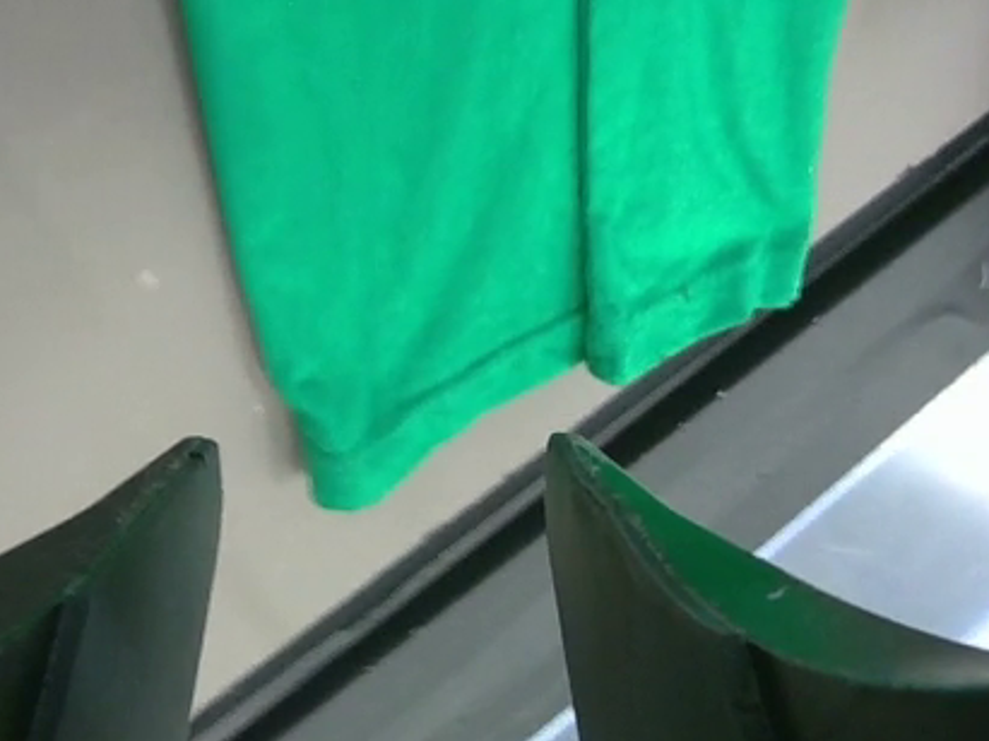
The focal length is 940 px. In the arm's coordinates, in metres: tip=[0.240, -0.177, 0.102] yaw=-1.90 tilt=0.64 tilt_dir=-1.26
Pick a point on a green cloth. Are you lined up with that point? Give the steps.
Green cloth: at (513, 6)
Where the gripper would land if lowered vertically: (184, 259)
Error right in the image ≈ 0.086 m
Error up in the image ≈ 0.049 m
Image right, in the arm's axes = (cos(yaw), sin(yaw)) = (cos(-1.90), sin(-1.90)) = (-0.323, -0.946)
Image up, in the arm's axes = (-sin(yaw), cos(yaw)) = (0.946, -0.323)
Move = error right * image right + error up * image up = 0.086 * (-0.323, -0.946) + 0.049 * (0.946, -0.323) = (0.019, -0.097) m
New position = tip + move = (0.240, -0.177) + (0.019, -0.097) = (0.259, -0.274) m
Length of the move = sqrt(0.019^2 + (-0.097)^2) = 0.099 m
Lined up (within 0.02 m)? 0.099 >= 0.02, so no
